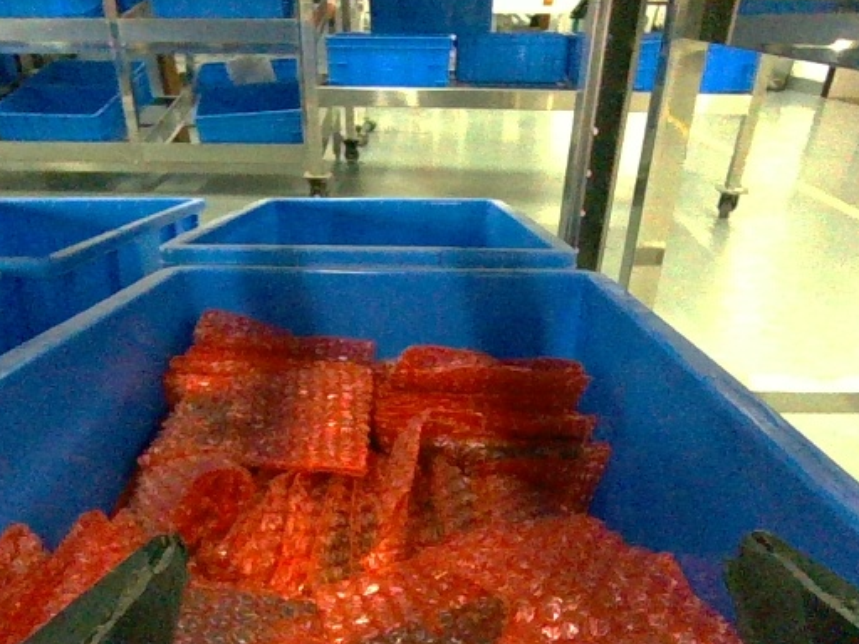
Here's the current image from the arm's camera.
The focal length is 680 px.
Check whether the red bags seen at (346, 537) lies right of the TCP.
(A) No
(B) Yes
(A)
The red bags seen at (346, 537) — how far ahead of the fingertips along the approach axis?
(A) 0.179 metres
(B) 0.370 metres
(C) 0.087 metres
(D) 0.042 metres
(A)
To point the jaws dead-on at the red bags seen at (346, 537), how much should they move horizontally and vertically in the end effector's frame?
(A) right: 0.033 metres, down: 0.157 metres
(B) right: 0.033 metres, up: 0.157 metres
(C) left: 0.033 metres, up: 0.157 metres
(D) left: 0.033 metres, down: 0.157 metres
(D)
